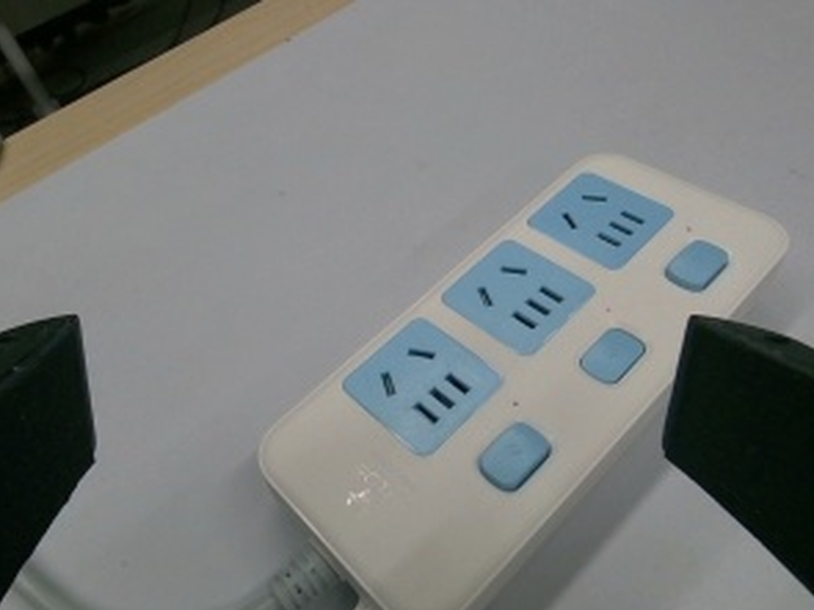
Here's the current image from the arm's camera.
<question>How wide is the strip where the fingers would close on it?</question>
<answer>6.9 cm</answer>
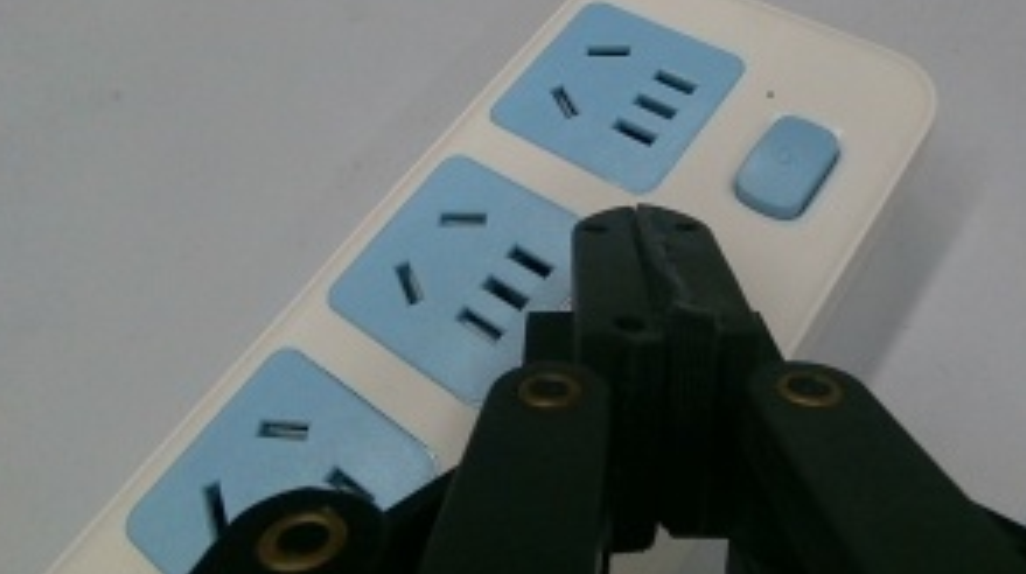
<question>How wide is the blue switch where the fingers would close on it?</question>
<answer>1.2 cm</answer>
